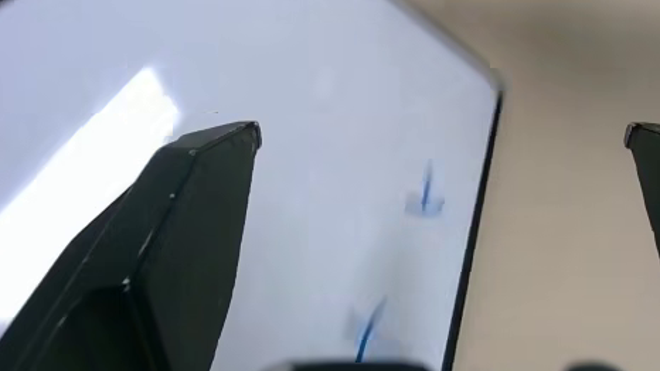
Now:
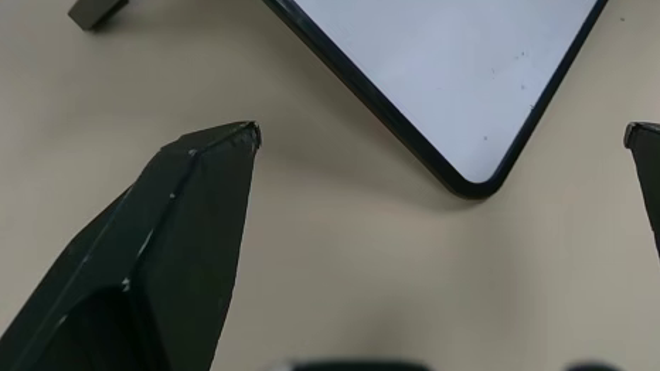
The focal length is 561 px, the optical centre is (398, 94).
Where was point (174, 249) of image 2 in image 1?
on the gripper
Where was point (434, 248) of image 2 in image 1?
out of view
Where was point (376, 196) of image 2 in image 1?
out of view
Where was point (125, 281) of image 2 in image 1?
on the gripper
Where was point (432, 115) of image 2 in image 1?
out of view
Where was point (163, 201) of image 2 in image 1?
on the gripper
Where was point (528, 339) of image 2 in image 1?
out of view
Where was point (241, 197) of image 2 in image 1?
on the gripper
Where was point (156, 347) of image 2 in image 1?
on the gripper
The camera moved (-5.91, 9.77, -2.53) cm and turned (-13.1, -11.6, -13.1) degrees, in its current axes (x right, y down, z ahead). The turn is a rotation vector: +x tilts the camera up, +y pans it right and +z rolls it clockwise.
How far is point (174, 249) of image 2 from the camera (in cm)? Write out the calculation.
Same point in image 1: it moves with the camera, so can't triangulate
Depth by eye ≈ 6.5 cm
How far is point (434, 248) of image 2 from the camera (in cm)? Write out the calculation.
Same point in image 1: out of view, so can't triangulate
Depth by eye ≈ 14.6 cm
